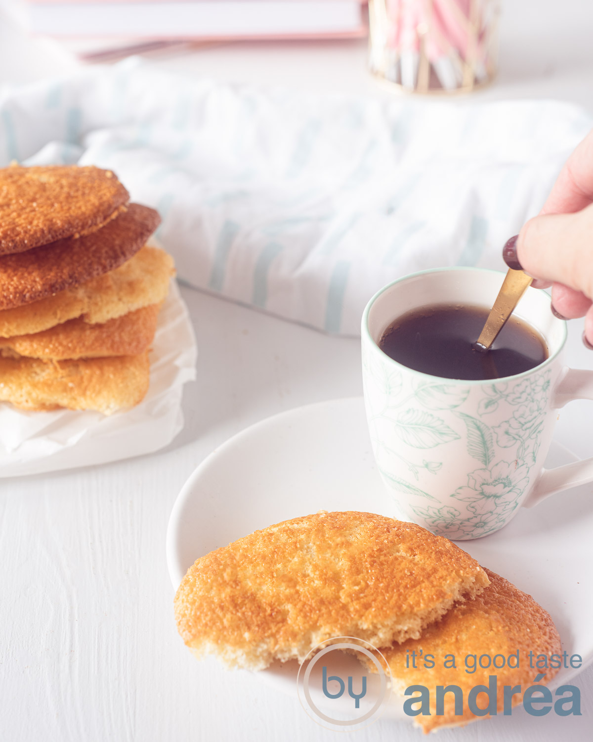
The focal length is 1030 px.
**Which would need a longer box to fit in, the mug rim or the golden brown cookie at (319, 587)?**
The golden brown cookie.

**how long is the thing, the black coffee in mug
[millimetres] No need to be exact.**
~66 millimetres.

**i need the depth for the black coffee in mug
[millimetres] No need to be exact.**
~417 millimetres.

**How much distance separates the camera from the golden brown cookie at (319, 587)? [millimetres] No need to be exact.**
~366 millimetres.

